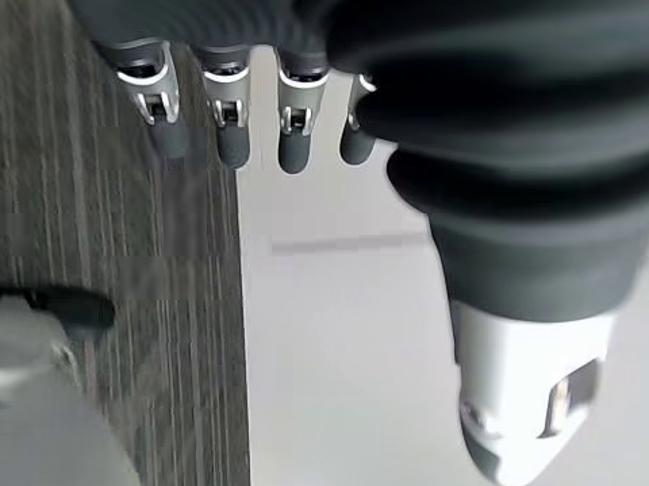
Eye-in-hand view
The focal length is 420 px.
As for point (x=523, y=344) and point (x=158, y=416), the farther away is point (x=158, y=416).
The estimated distance from point (x=189, y=177) to point (x=545, y=46) is 699 mm.
The direct distance between point (x=283, y=346) and point (x=72, y=196) works out to 389 mm.
